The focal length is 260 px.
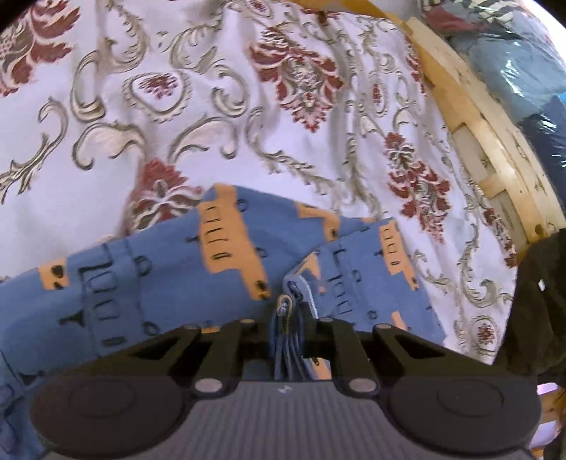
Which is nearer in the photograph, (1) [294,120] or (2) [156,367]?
(2) [156,367]

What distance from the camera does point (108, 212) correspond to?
0.451 ft

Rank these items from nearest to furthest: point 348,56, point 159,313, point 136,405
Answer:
1. point 136,405
2. point 159,313
3. point 348,56

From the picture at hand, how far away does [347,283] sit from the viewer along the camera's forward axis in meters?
0.216

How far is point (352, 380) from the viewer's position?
0.197 ft

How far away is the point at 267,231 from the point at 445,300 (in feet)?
0.896

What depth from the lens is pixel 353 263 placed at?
228mm

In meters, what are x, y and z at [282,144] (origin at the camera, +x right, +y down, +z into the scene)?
(-0.005, -0.110, 0.272)

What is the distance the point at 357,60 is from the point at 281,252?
1.168ft

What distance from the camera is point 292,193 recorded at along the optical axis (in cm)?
25.1

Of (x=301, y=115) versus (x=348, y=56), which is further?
(x=348, y=56)

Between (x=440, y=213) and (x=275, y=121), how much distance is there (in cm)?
31.0

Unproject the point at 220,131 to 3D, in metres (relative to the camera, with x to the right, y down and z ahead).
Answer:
(-0.060, -0.104, 0.218)

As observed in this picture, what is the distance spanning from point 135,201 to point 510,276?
1.804 feet

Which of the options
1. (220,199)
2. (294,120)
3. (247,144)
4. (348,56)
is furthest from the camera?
(348,56)

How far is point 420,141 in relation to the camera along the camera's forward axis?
406mm

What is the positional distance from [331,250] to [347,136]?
0.176 m

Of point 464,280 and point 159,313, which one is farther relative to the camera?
point 464,280

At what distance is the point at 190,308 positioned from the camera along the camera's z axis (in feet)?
0.497

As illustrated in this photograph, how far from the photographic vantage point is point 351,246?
0.771ft

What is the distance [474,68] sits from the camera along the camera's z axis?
0.401m

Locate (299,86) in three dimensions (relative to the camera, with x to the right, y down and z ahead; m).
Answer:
(0.016, -0.200, 0.288)

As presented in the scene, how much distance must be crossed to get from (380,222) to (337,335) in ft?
0.676
